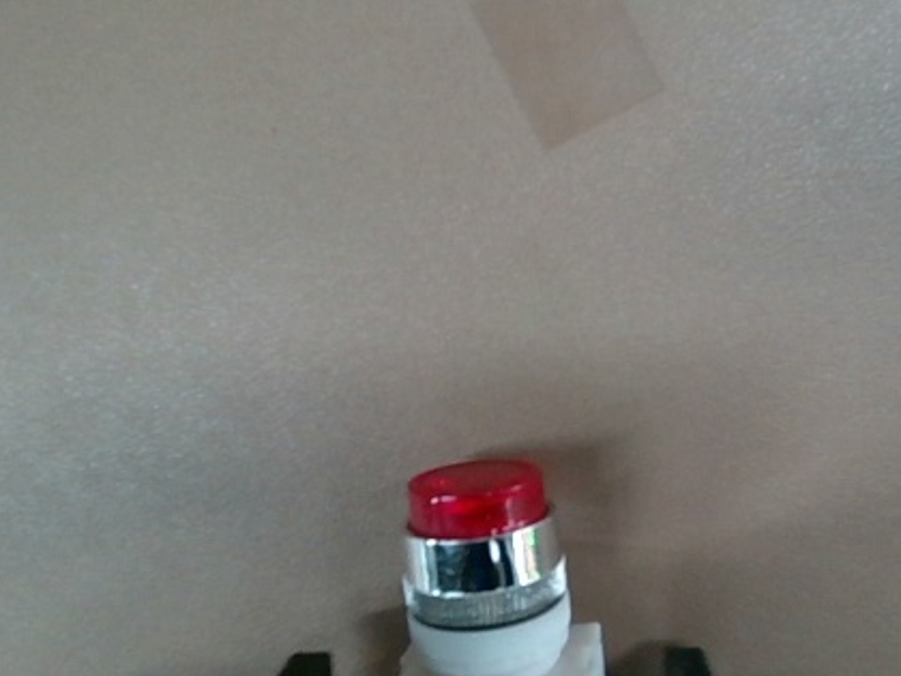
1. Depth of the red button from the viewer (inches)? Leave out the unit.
5.3
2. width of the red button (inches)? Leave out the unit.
0.9
